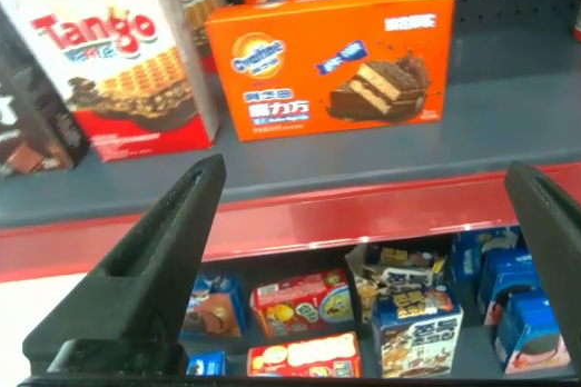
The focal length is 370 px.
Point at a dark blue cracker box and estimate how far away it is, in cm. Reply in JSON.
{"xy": [530, 348], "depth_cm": 51.0}
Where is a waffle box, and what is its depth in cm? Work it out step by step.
Location: (107, 35)
Edges: (54, 82), (192, 39)
Apparent size = √((192 - 54)² + (82 - 39)²) = 145 px
True size ≈ 10.7 cm
Depth = focal length × true size / apparent size = 370 × 10.7 / 145 = 27.3 cm
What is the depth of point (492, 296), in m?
0.57
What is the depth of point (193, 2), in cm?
39.5
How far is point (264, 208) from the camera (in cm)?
26.0
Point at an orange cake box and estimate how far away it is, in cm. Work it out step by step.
Location: (332, 60)
Edges: (220, 75), (448, 51)
Apparent size = √((448 - 220)² + (75 - 51)²) = 229 px
True size ≈ 17.5 cm
Depth = focal length × true size / apparent size = 370 × 17.5 / 229 = 28.3 cm
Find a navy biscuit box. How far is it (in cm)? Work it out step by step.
Location: (416, 314)
Edges: (375, 338), (460, 327)
Apparent size = √((460 - 375)² + (338 - 327)²) = 86 px
True size ≈ 11.5 cm
Depth = focal length × true size / apparent size = 370 × 11.5 / 86 = 49.5 cm
